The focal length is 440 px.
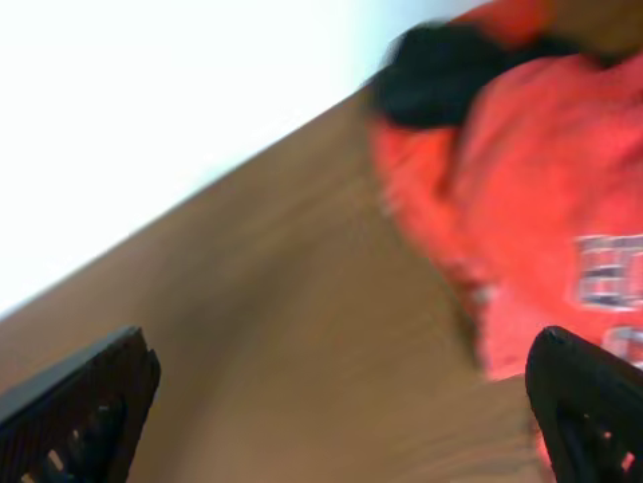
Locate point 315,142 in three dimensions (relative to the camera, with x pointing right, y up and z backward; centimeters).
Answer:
(-0.7, 11.8, -52.3)

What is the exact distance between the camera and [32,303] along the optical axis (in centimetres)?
64.1

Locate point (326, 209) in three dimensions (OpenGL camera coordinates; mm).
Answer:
(6, 35, -482)

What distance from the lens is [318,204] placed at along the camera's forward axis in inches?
19.25

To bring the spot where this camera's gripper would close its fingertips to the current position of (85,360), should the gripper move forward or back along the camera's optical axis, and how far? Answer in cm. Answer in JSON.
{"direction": "back", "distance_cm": 1.9}

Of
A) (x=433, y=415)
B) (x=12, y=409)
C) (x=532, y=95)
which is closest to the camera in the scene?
(x=12, y=409)

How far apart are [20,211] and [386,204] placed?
16.54 inches

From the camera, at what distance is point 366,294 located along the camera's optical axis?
426mm

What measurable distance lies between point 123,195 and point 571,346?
55.0 centimetres

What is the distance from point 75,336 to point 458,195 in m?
0.516

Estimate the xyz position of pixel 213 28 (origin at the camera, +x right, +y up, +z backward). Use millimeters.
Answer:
(-100, 198, -408)

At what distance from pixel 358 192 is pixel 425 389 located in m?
0.213

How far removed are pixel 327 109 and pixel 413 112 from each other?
0.147m

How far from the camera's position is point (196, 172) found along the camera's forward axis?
0.553 metres

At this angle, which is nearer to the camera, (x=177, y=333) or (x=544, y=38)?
(x=544, y=38)

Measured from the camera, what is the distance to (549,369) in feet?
0.296

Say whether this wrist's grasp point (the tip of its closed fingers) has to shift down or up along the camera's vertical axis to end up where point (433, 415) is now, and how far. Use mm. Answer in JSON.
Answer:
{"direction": "down", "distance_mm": 112}

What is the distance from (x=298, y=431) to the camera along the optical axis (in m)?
0.407

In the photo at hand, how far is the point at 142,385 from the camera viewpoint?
0.300 ft

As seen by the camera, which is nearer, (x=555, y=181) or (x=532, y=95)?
(x=555, y=181)

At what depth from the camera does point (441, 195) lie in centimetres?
37.8

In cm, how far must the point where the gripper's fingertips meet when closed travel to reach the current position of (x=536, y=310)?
26.8

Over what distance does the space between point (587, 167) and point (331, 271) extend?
24.9cm

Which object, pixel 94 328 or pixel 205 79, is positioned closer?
pixel 205 79

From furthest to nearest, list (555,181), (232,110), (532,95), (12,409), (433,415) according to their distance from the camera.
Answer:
1. (232,110)
2. (433,415)
3. (532,95)
4. (555,181)
5. (12,409)

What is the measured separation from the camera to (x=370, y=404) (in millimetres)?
387

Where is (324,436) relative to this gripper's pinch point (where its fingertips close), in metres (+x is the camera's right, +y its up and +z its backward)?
(0.000, -0.143, -0.300)
